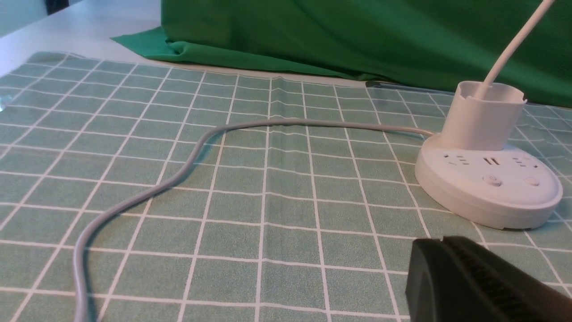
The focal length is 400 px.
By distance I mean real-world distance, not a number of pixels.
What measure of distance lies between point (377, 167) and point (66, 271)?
0.296 meters

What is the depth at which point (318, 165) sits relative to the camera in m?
0.418

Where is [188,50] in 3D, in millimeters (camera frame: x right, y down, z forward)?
(-148, -172, 602)

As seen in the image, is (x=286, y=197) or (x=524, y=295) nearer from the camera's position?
(x=524, y=295)

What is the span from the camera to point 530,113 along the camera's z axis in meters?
0.589

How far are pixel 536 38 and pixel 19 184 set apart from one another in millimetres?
678

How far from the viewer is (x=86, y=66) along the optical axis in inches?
21.93

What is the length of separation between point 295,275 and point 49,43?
0.552 m

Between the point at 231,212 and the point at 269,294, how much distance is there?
0.089 metres

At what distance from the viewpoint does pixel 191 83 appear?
549mm

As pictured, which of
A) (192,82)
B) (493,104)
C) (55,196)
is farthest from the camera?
(192,82)

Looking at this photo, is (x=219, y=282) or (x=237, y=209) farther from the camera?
(x=237, y=209)

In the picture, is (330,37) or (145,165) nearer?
(145,165)

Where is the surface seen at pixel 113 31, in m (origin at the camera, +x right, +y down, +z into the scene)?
(-0.294, -0.227, 0.684)

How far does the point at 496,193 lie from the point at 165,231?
28.4 centimetres

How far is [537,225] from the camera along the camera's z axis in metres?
0.363

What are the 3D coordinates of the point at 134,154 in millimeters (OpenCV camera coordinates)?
(-152, -11, 400)

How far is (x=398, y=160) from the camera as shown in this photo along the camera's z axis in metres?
0.443

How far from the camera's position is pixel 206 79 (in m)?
0.566

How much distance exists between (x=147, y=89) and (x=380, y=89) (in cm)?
32.8

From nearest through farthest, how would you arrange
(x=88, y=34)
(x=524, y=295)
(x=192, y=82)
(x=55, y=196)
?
(x=524, y=295) < (x=55, y=196) < (x=192, y=82) < (x=88, y=34)

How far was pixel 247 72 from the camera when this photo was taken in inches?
23.74

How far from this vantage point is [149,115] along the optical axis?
1.530 feet
